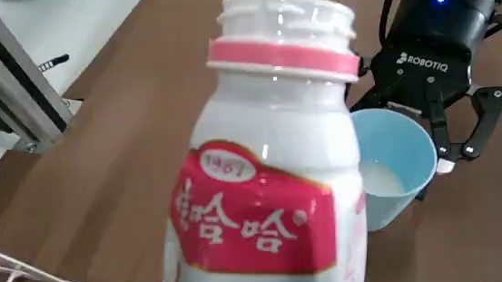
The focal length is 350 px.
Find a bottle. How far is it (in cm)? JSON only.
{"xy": [270, 194], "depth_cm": 7.7}
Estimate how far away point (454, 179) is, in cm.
32.8
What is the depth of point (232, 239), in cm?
7.8
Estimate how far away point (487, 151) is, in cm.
34.6
